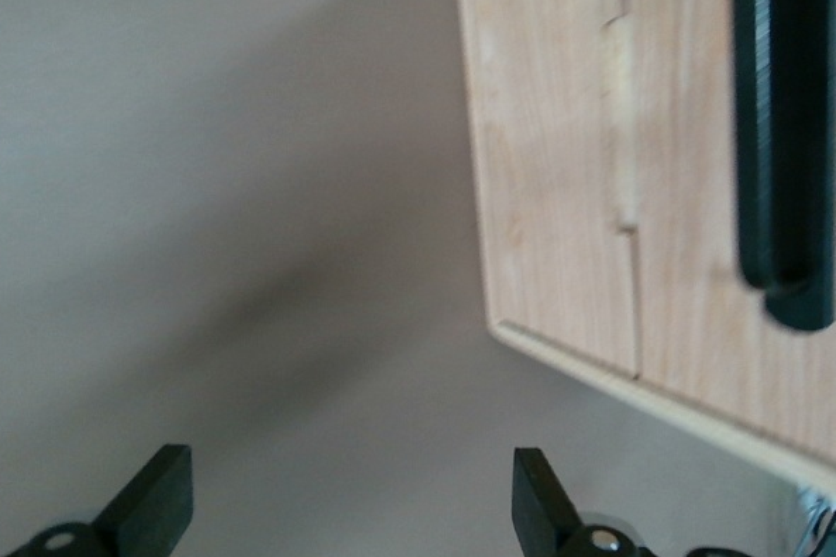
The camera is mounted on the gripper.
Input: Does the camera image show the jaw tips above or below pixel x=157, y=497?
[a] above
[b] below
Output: a
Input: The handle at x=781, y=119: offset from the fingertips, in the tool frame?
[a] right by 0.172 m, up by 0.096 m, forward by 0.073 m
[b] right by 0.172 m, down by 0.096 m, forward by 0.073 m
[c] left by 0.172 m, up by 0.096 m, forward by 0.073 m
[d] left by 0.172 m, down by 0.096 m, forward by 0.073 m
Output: a
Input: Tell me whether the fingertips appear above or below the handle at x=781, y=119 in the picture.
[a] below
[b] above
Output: a
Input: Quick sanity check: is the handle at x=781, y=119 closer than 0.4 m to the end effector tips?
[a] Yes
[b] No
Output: a
